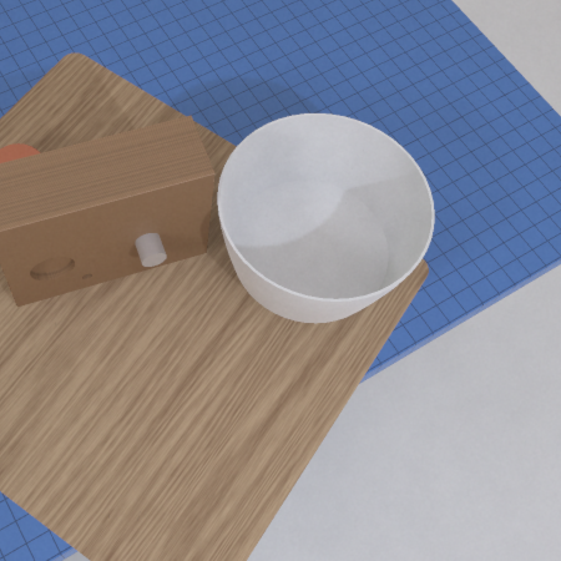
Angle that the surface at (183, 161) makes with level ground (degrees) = 0
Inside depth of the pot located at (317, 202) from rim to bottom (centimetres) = 8.2
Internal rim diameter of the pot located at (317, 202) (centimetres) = 18.0
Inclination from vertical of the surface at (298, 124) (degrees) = 8
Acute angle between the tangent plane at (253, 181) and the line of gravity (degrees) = 13
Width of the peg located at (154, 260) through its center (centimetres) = 2.2
